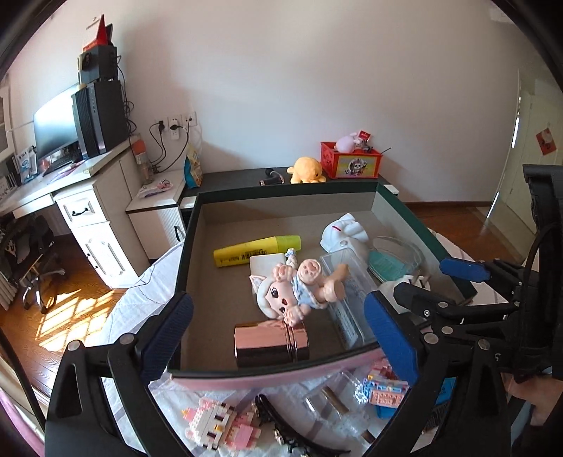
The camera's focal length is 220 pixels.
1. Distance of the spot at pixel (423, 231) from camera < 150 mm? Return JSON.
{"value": false}
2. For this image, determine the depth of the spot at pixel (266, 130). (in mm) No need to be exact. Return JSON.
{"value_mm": 1151}
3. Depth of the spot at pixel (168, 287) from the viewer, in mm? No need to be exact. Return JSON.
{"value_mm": 224}
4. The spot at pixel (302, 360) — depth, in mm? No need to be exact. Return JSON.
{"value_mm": 120}
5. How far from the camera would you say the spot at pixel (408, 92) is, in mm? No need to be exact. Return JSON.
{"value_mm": 1060}
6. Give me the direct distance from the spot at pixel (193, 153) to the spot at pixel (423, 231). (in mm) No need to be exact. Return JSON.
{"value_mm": 1128}
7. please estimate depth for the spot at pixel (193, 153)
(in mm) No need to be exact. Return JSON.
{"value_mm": 1057}
